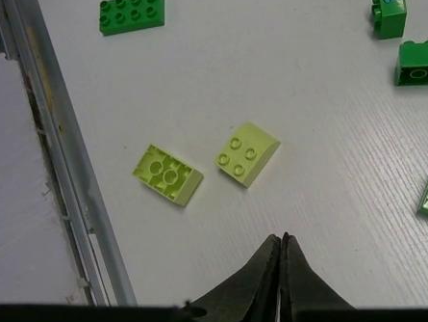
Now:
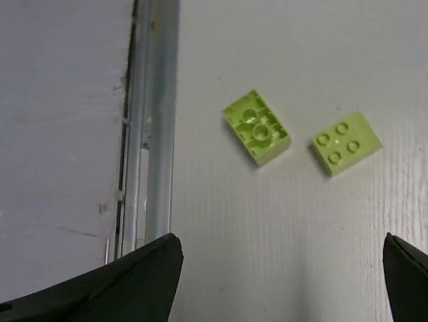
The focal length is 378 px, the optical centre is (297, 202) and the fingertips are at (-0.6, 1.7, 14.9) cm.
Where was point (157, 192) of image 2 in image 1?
[115, 265]
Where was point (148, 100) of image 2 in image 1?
[79, 192]
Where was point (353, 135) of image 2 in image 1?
[246, 144]
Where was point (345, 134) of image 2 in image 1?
[239, 146]
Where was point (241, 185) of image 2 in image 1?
[177, 228]
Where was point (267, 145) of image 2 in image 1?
[181, 185]
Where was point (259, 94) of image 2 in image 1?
[156, 146]
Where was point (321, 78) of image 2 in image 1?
[207, 109]
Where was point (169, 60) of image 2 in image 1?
[81, 150]
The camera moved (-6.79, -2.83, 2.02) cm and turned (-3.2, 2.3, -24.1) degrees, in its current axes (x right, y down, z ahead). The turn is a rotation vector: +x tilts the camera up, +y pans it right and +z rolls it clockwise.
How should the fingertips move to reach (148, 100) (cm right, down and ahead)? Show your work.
Same point in image 1: (79, 192)
Lens distortion: small
Without the rotation = (79, 192) rotated by (3.2, -2.3, 24.1) degrees = (85, 76)
Parallax in x = 85 - 148 = -63 px
Pixels from centre = 85 - 297 = -212 px
Depth = (focal length · move right - pixels from centre · move ahead) / parallax = (378 · (-6.79) - (-212) · 2.02) / (-63) = (-2566.62 - (-428.24)) / (-63) = -2138.38 / (-63) = 33.9 cm
Right of the camera = (x - centre x) · depth / focal length = (148 - 297) · 33.9 / 378 = -13.4 cm
Down from the camera = (y - centre y) · depth / focal length = (100 - 202) · 33.9 / 378 = -9.1 cm
From the fingertips = (right, down, depth) - fingertips = (-13.4, -9.1, 33.9) - (-0.6, 1.7, 14.9) = (-12.8, -10.8, 19.0) cm
Would closing now pinch that exact spot? no
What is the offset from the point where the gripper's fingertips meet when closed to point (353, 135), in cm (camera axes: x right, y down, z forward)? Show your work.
Same point in image 1: (246, 144)
Lens distortion: small
Without the rotation = (246, 144) rotated by (3.2, -2.3, 24.1) degrees = (263, 103)
Parallax in x = 263 - 353 = -90 px
Pixels from centre = 263 - 297 = -34 px
Depth = (focal length · move right - pixels from centre · move ahead) / parallax = (378 · (-6.79) - (-34) · 2.02) / (-90) = (-2566.62 - (-68.68)) / (-90) = -2497.94 / (-90) = 27.8 cm
Right of the camera = (x - centre x) · depth / focal length = (353 - 297) · 27.8 / 378 = 4.1 cm
Down from the camera = (y - centre y) · depth / focal length = (135 - 202) · 27.8 / 378 = -4.9 cm
From the fingertips = (right, down, depth) - fingertips = (4.1, -4.9, 27.8) - (-0.6, 1.7, 14.9) = (4.7, -6.6, 12.9) cm
Would closing now pinch that exact spot? no
